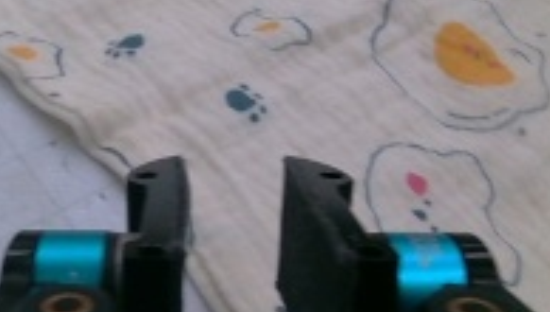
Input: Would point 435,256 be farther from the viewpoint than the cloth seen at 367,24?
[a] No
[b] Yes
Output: a
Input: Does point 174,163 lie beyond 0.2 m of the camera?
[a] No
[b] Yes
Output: a
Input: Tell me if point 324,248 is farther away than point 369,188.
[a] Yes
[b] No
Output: b
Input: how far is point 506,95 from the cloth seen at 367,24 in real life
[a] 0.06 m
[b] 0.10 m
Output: a
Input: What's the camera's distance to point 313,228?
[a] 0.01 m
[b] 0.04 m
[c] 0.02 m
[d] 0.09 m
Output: d
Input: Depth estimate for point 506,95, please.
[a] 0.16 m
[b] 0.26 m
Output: b
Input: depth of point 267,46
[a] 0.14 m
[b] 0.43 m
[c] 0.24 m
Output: c
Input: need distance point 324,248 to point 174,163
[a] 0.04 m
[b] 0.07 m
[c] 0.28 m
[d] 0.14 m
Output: a
